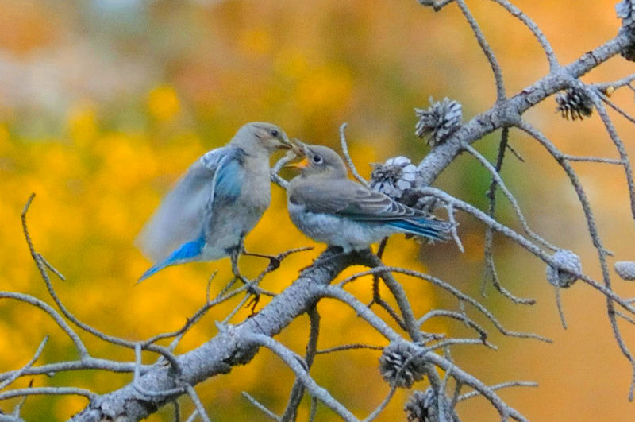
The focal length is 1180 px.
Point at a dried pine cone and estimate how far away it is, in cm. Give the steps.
Position in the image: (438, 120)
Edge pixels: (418, 136), (459, 104)
Size in pixels = √((459 - 418)² + (136 - 104)²) = 52 px
True size ≈ 4.4 cm
Distance from the camera = focal length · true size / size in pixels = 1180 · 4.4 / 52 = 99.8 cm
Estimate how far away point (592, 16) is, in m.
1.475
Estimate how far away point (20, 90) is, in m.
1.485
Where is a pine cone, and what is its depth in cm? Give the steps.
Position in the image: (394, 176)
Edge pixels: (371, 182), (417, 171)
Size in pixels = √((417 - 371)² + (182 - 171)²) = 47 px
True size ≈ 4.0 cm
Distance from the camera = focal length · true size / size in pixels = 1180 · 4.0 / 47 = 100.4 cm
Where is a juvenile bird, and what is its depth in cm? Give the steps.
Position in the image: (348, 206)
Edge pixels: (290, 182), (444, 239)
Size in pixels = √((444 - 290)² + (239 - 182)²) = 164 px
True size ≈ 15.6 cm
Distance from the camera = focal length · true size / size in pixels = 1180 · 15.6 / 164 = 112.2 cm
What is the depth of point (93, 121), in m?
1.496
